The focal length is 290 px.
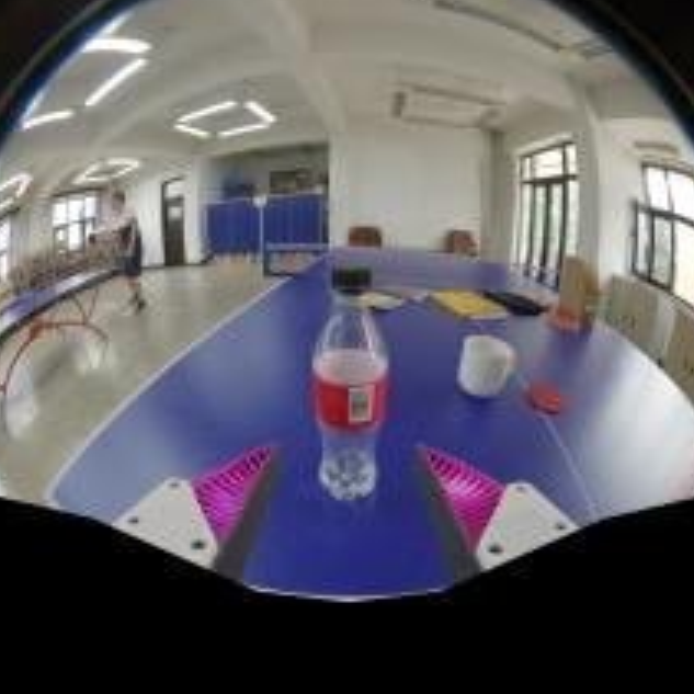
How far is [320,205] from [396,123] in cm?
271.9

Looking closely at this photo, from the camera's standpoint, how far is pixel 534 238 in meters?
4.549

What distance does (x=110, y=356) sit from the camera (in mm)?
2225

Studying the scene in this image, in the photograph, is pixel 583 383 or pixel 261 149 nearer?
pixel 583 383

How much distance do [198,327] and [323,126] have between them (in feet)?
18.041

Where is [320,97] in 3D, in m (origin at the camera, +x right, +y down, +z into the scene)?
(-0.396, -3.644, 2.960)

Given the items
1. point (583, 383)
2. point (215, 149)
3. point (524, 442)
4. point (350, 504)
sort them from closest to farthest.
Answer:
point (350, 504) < point (524, 442) < point (583, 383) < point (215, 149)

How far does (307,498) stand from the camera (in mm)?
293

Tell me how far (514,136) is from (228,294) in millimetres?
6485

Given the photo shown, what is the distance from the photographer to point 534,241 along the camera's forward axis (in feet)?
15.001

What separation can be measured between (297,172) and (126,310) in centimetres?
647.4

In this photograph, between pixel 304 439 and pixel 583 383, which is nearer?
pixel 304 439

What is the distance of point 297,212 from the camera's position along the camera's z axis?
234.54 inches

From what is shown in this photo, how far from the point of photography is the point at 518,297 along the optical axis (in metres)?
1.085

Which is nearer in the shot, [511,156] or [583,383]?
[583,383]

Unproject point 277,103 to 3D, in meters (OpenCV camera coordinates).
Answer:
(-1.422, -4.927, 4.085)

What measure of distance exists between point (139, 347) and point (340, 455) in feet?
10.211

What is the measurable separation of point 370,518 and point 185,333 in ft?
10.389

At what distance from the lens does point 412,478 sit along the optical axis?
31.9 cm

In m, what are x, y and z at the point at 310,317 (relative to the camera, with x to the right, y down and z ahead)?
(-0.108, -0.088, 0.854)

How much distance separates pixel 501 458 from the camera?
336 millimetres

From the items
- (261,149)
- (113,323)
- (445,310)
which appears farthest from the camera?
(261,149)

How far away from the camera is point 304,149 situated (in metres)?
7.128
